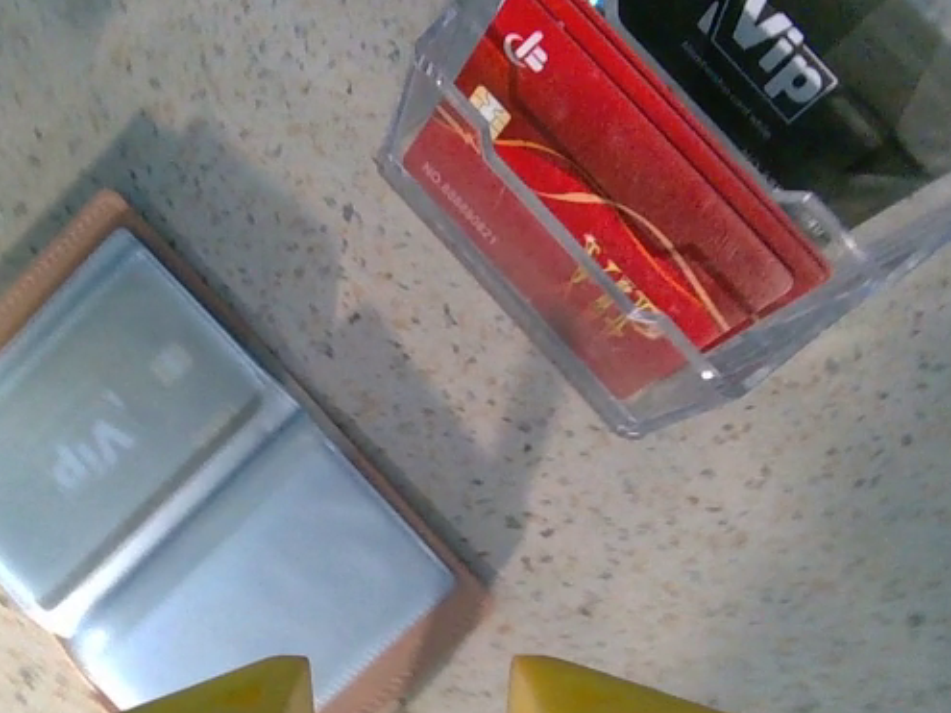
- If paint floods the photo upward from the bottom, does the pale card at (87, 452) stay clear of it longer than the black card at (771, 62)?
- No
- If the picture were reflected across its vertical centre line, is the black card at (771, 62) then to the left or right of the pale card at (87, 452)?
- Left
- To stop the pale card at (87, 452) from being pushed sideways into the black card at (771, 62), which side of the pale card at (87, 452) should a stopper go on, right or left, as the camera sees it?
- Right
